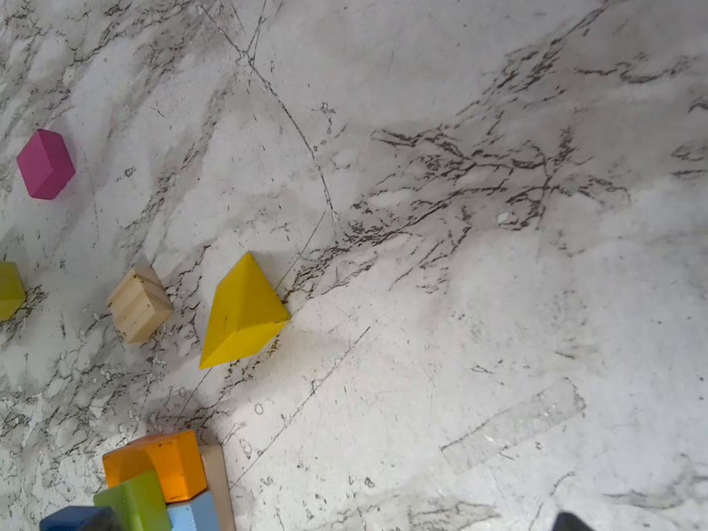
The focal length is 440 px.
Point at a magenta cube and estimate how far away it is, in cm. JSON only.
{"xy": [44, 161], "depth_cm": 27.5}
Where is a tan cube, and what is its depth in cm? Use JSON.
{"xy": [140, 303], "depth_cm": 24.3}
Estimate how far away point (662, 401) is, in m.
0.150
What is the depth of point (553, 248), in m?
0.163
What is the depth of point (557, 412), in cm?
16.5
